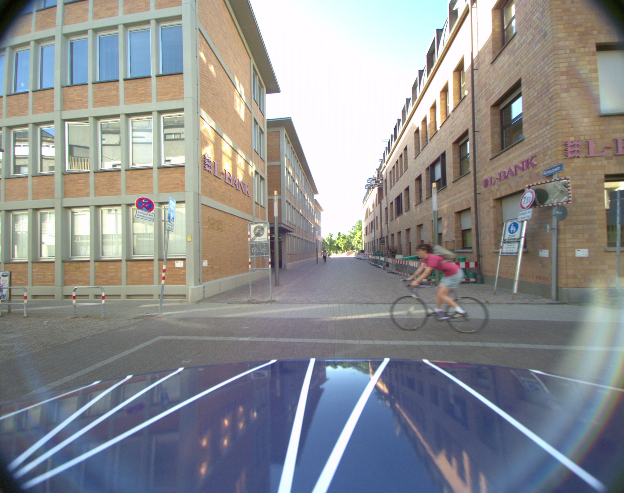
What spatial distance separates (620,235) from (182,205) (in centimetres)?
1353

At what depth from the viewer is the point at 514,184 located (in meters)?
7.72

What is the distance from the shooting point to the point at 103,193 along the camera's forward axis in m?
7.79

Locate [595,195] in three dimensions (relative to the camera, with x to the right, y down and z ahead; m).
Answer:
(7.77, -1.48, 6.03)

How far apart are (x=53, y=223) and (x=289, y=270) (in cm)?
1382

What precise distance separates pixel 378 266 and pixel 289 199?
1084cm

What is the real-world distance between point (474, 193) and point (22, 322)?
53.9 feet

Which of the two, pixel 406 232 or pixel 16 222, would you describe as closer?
pixel 16 222

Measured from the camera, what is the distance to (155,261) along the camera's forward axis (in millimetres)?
7568

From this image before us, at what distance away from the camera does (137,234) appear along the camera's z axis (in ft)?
25.6

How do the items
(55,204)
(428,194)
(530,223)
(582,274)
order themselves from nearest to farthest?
(582,274), (530,223), (55,204), (428,194)

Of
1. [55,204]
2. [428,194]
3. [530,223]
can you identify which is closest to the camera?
[530,223]

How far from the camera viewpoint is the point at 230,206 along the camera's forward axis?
1009 cm

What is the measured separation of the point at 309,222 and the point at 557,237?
3168 centimetres

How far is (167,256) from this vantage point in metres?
7.67

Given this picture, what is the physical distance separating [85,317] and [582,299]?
1414cm

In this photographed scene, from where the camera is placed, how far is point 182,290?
7.41 metres

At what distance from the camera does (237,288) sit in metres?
10.1

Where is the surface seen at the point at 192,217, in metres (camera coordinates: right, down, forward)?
(-4.07, -1.06, 7.39)

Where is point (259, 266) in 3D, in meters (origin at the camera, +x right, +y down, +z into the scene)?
(-3.37, 1.09, 13.77)

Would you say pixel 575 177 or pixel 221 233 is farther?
pixel 221 233

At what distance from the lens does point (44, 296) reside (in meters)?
7.99

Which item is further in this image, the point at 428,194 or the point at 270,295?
the point at 428,194
